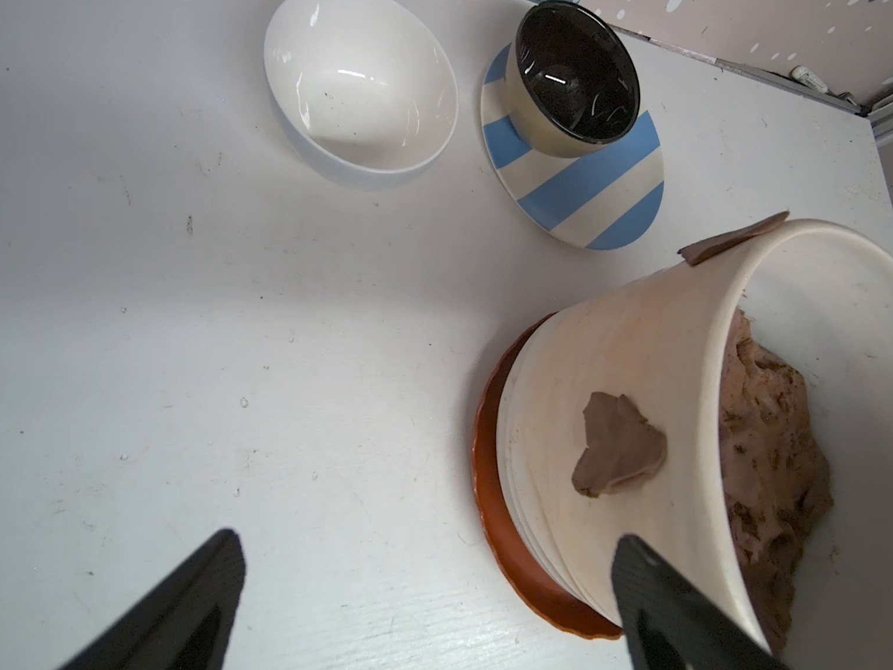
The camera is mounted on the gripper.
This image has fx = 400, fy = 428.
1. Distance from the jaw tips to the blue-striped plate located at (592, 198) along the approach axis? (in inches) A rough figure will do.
12
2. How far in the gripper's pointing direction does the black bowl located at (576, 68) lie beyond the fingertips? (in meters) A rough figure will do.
0.32
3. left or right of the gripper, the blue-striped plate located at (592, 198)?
right
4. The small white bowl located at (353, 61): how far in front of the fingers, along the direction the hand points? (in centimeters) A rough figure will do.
26
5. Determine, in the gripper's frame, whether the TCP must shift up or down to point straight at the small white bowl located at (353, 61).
up
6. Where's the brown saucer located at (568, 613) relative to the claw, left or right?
right
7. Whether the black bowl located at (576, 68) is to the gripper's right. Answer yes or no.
yes
